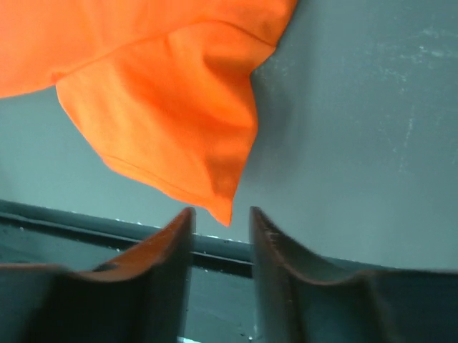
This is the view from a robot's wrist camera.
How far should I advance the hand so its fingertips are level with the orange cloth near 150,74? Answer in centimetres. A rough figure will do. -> 9 centimetres
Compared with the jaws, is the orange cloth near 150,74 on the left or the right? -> Left
